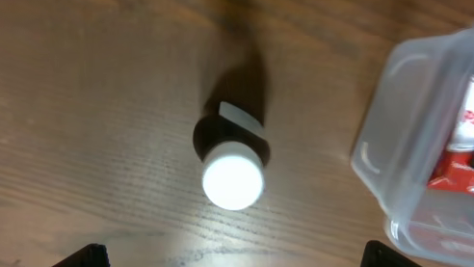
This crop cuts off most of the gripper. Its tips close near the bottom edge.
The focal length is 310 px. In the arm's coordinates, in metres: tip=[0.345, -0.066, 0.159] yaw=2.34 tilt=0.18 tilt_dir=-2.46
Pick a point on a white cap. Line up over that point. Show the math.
White cap: pixel (232, 177)
Where the gripper would land: (224, 186)
Offset right in the picture ≈ 0.004 m
Offset up in the picture ≈ 0.004 m
Picture right, in the arm's axes = (cos(yaw), sin(yaw)) = (cos(2.34), sin(2.34)) = (-0.696, 0.718)
Picture up, in the arm's axes = (-sin(yaw), cos(yaw)) = (-0.718, -0.696)
Move = offset right * picture right + offset up * picture up = 0.004 * (-0.696, 0.718) + 0.004 * (-0.718, -0.696) = (-0.006, 0.000) m
Goal = tip + move = (0.345, -0.066) + (-0.006, 0.000) = (0.339, -0.066) m
Distance to move = sqrt((-0.006)^2 + 0.000^2) = 0.006 m
Lined up already (within 0.02 m)? 0.006 < 0.02, so yes
